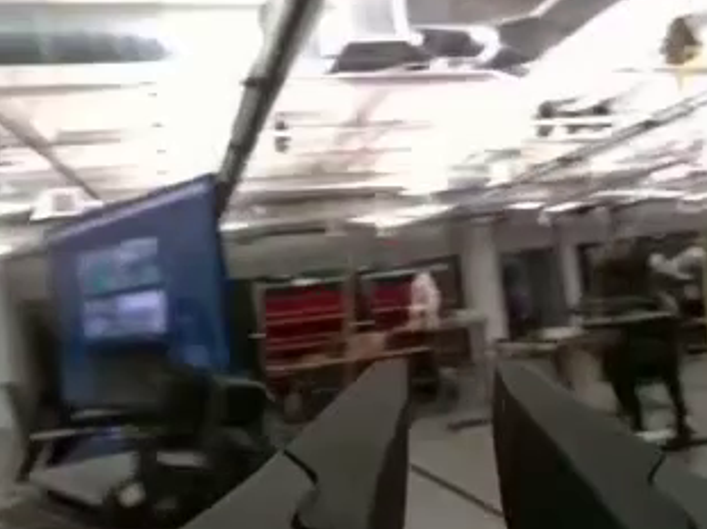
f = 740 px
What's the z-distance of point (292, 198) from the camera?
The camera is 550.6 centimeters from point (292, 198).
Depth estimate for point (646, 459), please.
Roughly 7.1 centimeters.
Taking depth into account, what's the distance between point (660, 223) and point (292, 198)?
They're about 277.7 centimeters apart.
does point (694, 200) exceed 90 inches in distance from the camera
yes
